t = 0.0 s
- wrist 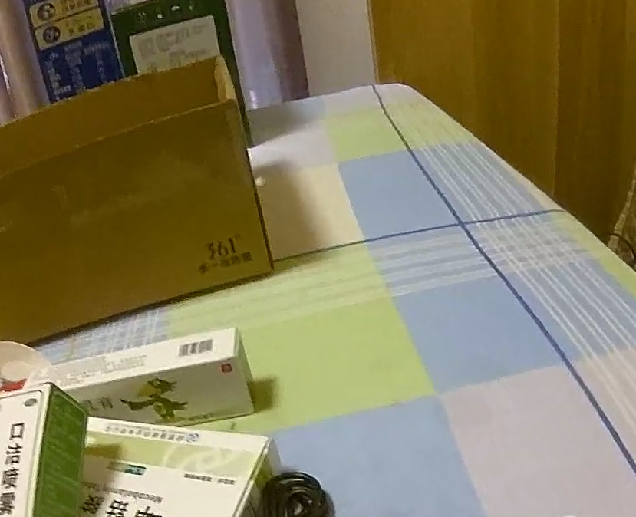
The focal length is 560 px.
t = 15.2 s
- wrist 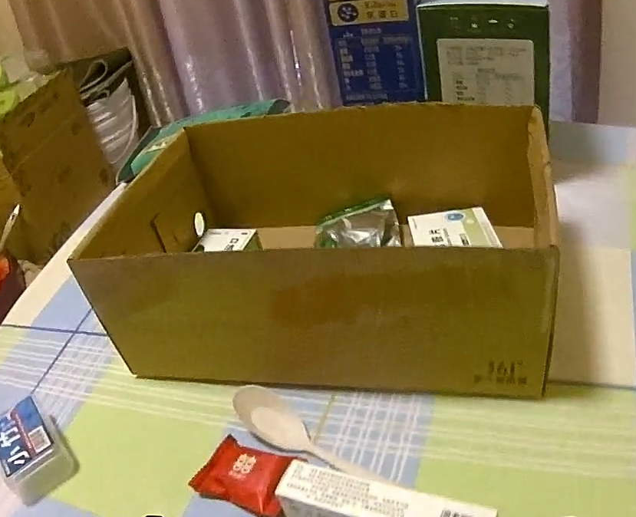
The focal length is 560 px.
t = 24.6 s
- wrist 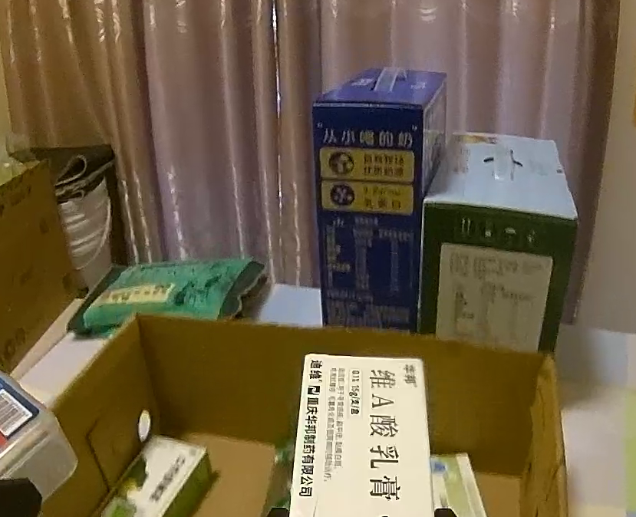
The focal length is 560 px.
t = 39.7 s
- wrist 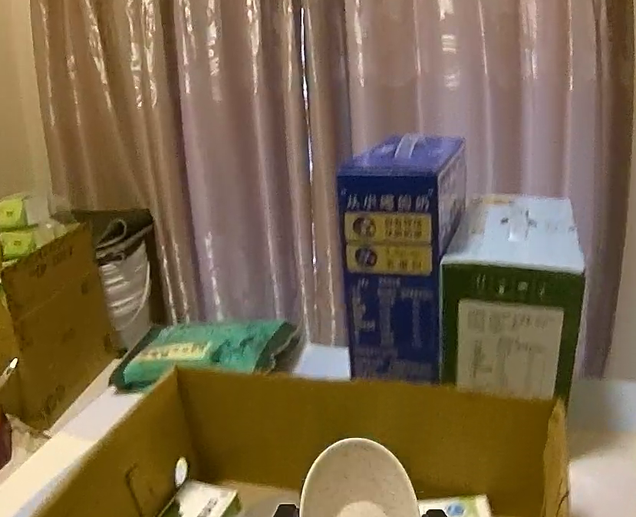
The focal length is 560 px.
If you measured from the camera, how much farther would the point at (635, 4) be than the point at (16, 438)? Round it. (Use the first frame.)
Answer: 60 cm.
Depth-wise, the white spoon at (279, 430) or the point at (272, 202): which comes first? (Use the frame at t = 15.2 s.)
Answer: The white spoon at (279, 430).
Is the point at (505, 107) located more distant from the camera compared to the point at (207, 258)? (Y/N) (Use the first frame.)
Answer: Y.
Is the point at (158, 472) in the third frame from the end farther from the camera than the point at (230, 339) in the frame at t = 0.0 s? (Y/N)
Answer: Y.
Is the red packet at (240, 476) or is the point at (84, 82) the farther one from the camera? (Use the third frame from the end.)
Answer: The point at (84, 82).
